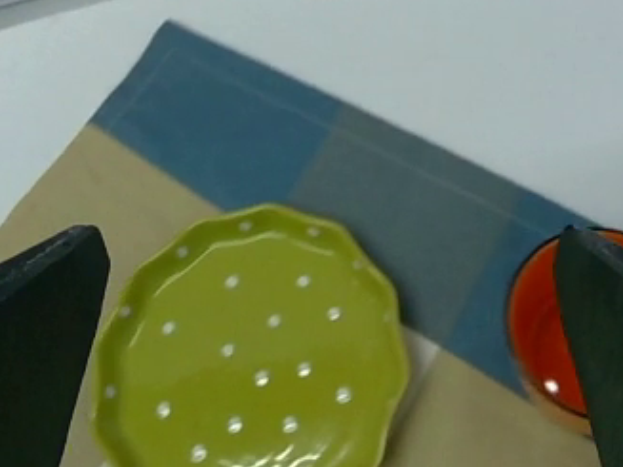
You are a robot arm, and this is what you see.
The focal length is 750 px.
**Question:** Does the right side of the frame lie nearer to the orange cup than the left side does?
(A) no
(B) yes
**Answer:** B

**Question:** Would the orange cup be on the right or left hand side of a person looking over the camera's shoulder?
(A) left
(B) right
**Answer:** B

